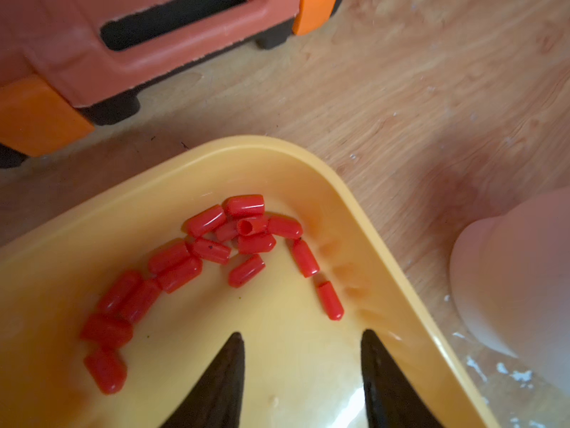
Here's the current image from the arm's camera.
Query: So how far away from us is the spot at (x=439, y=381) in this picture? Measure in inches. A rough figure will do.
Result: I'd estimate 5 inches.
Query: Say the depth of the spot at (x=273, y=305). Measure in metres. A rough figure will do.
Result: I'd say 0.16 metres.
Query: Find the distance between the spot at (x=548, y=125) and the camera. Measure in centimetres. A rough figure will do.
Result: That's 23 centimetres.
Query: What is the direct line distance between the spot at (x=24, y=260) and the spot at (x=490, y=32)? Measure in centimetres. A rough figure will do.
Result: Just about 40 centimetres.
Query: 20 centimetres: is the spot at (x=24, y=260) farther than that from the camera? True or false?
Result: false
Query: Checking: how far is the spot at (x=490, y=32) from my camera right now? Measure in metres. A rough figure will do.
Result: 0.24 metres from the camera.
